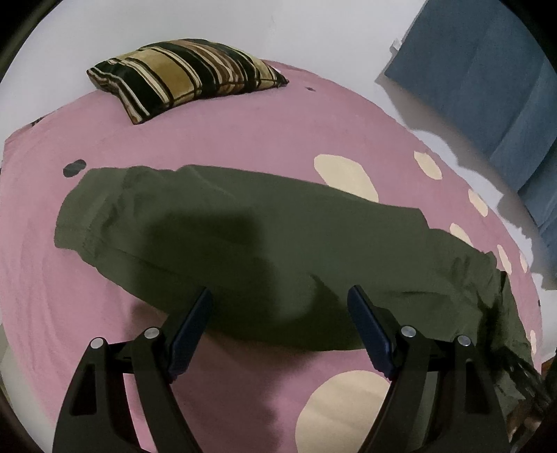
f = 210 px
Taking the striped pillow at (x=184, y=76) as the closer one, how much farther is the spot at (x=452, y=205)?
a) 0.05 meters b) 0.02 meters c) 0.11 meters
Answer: c) 0.11 meters
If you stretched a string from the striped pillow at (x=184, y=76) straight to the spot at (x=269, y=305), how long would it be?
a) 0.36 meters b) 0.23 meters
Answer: a) 0.36 meters
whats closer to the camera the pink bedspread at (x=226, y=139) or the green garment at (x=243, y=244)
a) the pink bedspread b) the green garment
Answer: b) the green garment
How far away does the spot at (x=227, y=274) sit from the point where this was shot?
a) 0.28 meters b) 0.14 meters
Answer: b) 0.14 meters
